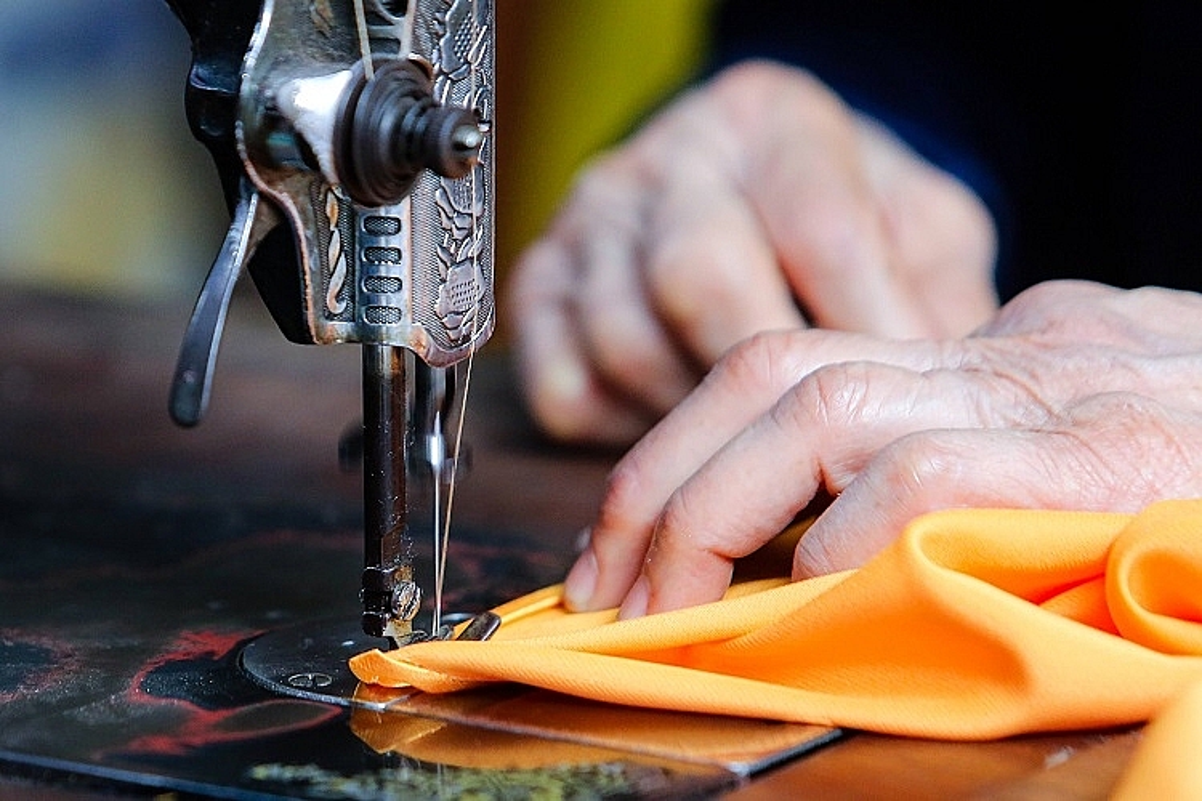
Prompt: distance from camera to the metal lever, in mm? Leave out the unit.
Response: 416

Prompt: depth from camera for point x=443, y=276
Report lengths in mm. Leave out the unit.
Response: 446

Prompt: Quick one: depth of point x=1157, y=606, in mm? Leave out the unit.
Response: 416

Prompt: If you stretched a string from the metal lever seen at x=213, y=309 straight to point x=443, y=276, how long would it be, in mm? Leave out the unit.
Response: 48

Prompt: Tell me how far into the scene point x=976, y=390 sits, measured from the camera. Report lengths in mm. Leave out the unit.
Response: 475

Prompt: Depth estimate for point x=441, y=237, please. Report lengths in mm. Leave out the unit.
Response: 446

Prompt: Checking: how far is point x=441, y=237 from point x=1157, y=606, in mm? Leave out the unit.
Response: 143

